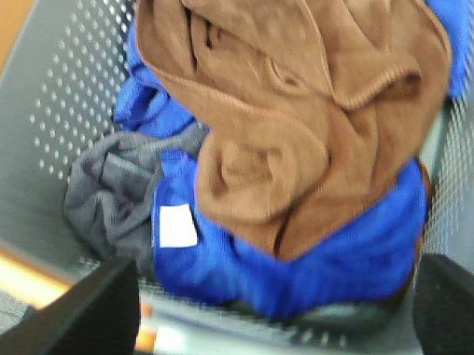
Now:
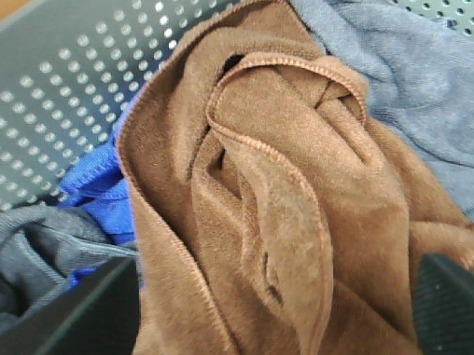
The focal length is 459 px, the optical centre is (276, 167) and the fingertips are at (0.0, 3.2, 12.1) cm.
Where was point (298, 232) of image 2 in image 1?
[282, 21]
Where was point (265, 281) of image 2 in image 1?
[280, 79]
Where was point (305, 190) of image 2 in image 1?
out of view
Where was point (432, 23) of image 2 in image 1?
out of view
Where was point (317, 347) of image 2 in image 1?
[330, 80]
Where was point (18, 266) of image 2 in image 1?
[119, 179]
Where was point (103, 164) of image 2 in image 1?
[134, 91]
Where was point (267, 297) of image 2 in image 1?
[286, 87]
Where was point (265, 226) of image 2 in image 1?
[261, 40]
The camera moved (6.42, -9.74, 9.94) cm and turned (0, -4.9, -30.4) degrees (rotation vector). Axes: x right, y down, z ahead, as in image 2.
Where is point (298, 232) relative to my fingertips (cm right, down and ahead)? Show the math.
In image 1: (282, 21)
Lens distortion: small
Without the rotation = (282, 21) rotated by (0, 4.9, 30.4) degrees = (394, 53)
Shift in y = 53 − 232 = -179 px
Pixels from centre = 53 − 167 = -114 px
Depth = (focal length × move down − pixels from centre × move ahead) / shift = (459 × (-9.74) − (-114) × 9.94) / (-179) = (-4470.66 − (-1133.16)) / (-179) = -3337.5 / (-179) = 18.6 cm
Right of the camera = (x − centre x) × depth / focal length = (298 − 276) × 18.6 / 459 = 0.9 cm
Down from the camera = (y − centre y) × depth / focal length = (232 − 167) × 18.6 / 459 = 2.6 cm
From the fingertips = (right, down, depth) − fingertips = (0.9, 2.6, 18.6) − (0.0, 3.2, 12.1) = (0.9, -0.6, 6.5) cm
Is that point where the fingertips would close? no
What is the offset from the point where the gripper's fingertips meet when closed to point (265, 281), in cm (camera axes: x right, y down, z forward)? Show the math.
In image 1: (280, 79)
Lens distortion: small
Without the rotation = (280, 79) rotated by (0, 4.9, 30.4) degrees = (362, 103)
Shift in y = 103 − 281 = -178 px
Pixels from centre = 103 − 167 = -64 px
Depth = (focal length × move down − pixels from centre × move ahead) / shift = (459 × (-9.74) − (-64) × 9.94) / (-178) = (-4470.66 − (-636.16)) / (-178) = -3834.5 / (-178) = 21.5 cm
Right of the camera = (x − centre x) × depth / focal length = (265 − 276) × 21.5 / 459 = -0.5 cm
Down from the camera = (y − centre y) × depth / focal length = (281 − 167) × 21.5 / 459 = 5.3 cm
From the fingertips = (right, down, depth) − fingertips = (-0.5, 5.3, 21.5) − (0.0, 3.2, 12.1) = (-0.5, 2.1, 9.4) cm
Is that point where the fingertips would close? no
